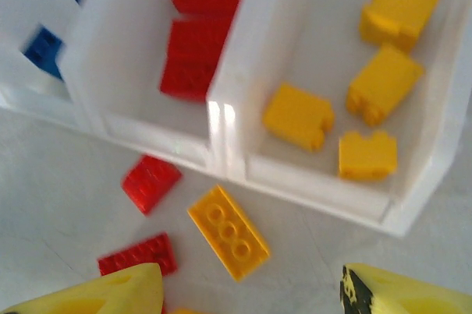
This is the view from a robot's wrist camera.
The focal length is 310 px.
Swinging the camera left or right: which one points it more away from the yellow brick seen at [388, 77]?
[1] left
[2] right
Answer: [1]
In image coordinates where x increases rightward, what sign, positive or negative, does the horizontal displacement from the yellow lego seen at [231, 234] to the yellow brick seen at [388, 77] have?
[1] negative
[2] positive
Answer: [2]
